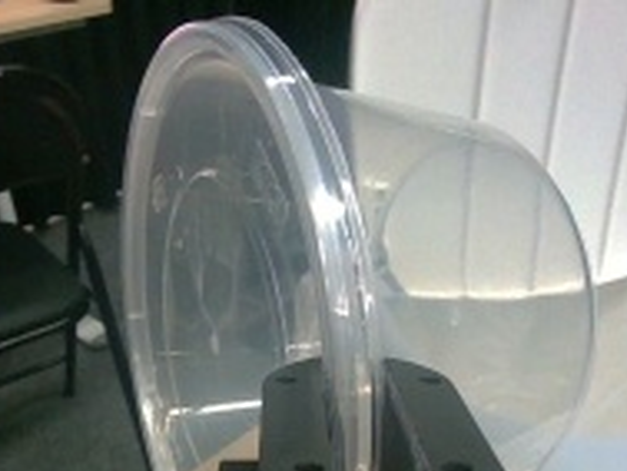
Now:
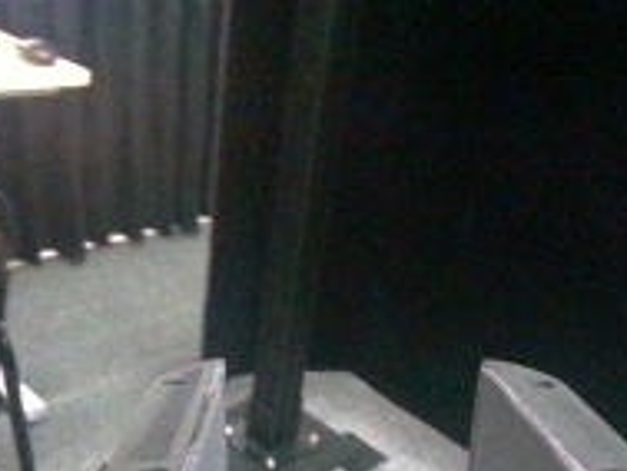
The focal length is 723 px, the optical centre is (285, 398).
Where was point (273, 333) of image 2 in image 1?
hidden
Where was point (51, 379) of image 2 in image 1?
hidden
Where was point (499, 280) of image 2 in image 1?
hidden
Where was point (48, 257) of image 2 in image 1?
[84, 209]
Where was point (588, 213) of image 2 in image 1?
hidden
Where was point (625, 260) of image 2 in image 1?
out of view
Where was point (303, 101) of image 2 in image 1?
out of view
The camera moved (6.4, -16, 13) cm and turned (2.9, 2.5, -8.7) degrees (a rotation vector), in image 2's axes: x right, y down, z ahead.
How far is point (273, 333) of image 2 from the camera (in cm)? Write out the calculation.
In image 1: hidden, so can't triangulate
Estimated depth ≈ 141.5 cm
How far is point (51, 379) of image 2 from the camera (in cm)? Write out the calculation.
In image 1: hidden, so can't triangulate
Estimated depth ≈ 173.1 cm
